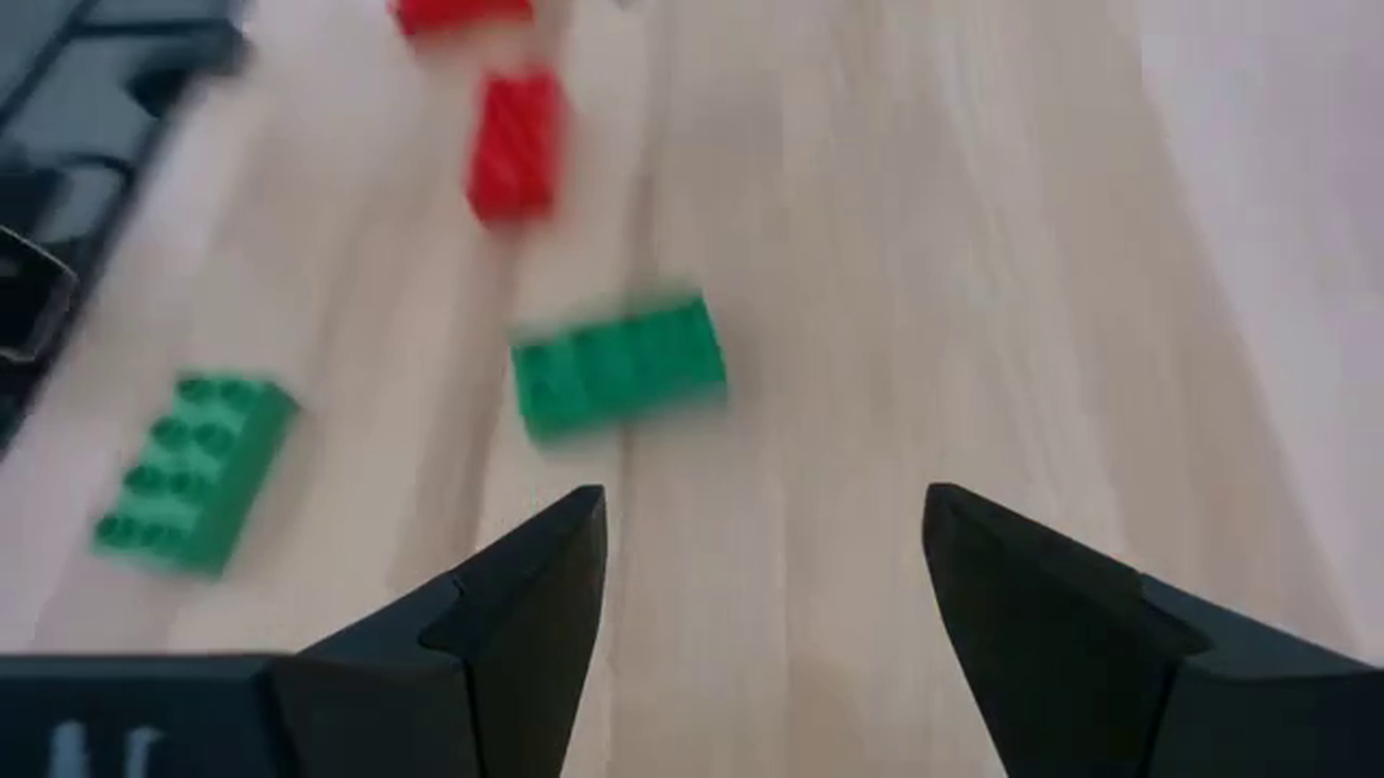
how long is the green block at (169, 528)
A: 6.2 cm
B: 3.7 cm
A: 6.2 cm
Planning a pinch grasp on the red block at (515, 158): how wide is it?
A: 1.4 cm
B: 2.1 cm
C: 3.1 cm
C: 3.1 cm
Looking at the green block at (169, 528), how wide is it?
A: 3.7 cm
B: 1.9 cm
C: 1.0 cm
A: 3.7 cm
